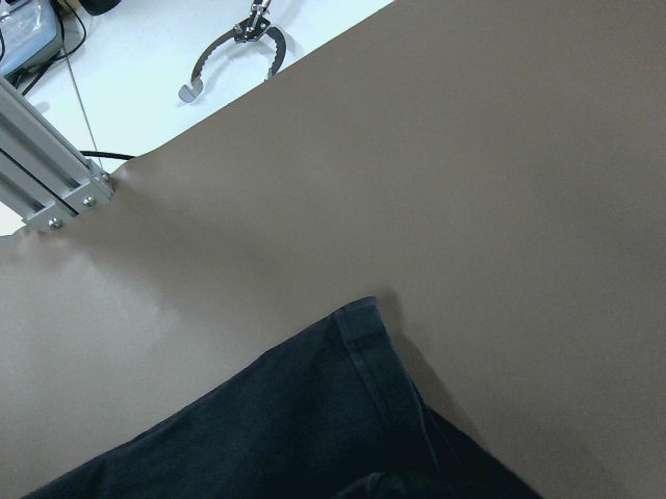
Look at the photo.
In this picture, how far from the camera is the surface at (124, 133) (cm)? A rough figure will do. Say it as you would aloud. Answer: Fifty-nine centimetres
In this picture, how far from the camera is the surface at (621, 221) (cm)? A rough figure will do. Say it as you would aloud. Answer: Twenty-seven centimetres
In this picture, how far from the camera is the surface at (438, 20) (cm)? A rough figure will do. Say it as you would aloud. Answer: Forty-one centimetres
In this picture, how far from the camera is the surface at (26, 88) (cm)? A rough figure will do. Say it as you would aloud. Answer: Seventy-three centimetres
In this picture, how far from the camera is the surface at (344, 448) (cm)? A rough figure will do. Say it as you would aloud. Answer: Twenty-four centimetres
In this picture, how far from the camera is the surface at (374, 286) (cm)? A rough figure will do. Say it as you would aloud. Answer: Twenty-nine centimetres
